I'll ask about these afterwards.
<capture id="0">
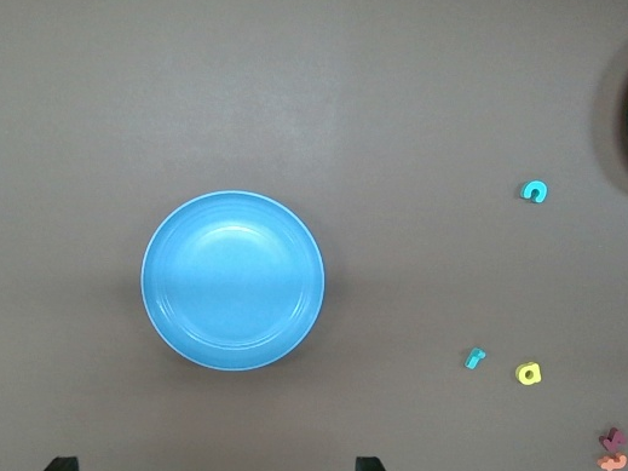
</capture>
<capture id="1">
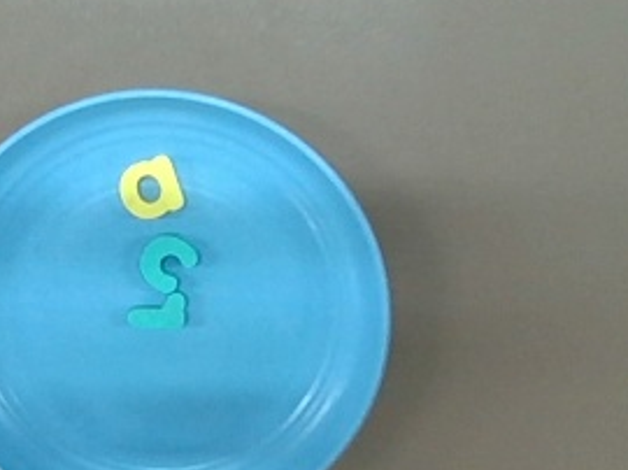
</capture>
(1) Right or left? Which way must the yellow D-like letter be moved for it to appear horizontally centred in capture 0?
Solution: Left
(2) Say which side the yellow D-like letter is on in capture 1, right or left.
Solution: Left
